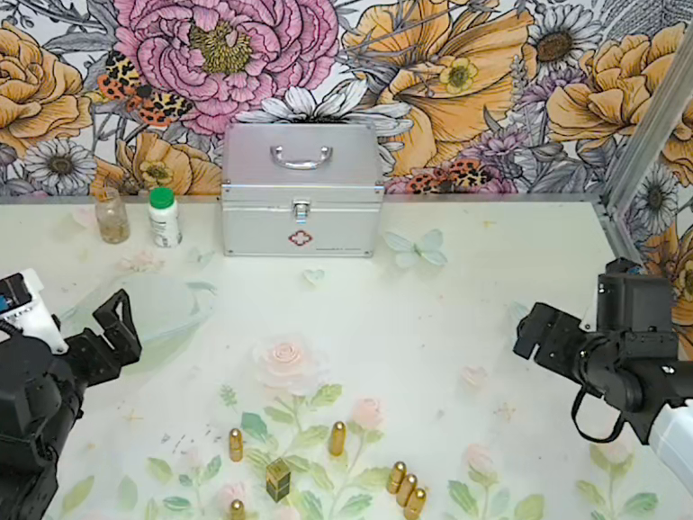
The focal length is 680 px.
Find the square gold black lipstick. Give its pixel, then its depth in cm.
(276, 475), 84.0 cm
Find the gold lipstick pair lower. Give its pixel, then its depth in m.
(411, 500), 0.847 m
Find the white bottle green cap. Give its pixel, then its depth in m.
(163, 211), 1.118 m
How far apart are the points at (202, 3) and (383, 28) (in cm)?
27.1
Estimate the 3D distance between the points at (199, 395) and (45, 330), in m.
0.38
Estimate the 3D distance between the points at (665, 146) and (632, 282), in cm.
63.5
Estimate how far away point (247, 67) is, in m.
1.07
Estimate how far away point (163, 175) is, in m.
1.24
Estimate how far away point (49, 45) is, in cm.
103.8
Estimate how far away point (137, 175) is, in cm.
124.0
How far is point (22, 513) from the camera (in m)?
0.56
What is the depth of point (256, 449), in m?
0.94
